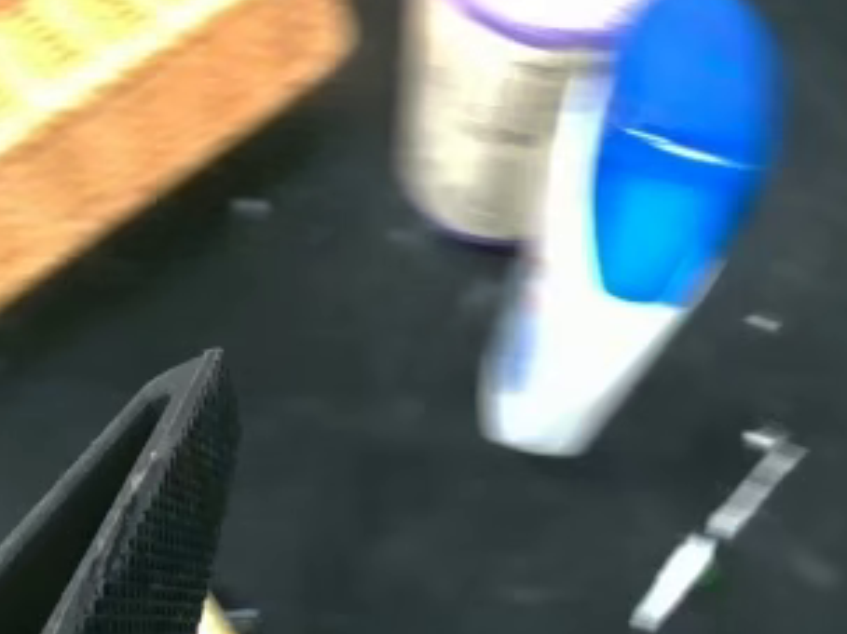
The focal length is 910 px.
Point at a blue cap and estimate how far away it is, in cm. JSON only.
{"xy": [697, 71], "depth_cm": 16.6}
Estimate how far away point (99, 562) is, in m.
0.084
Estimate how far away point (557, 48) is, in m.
0.236
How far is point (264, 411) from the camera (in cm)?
30.0
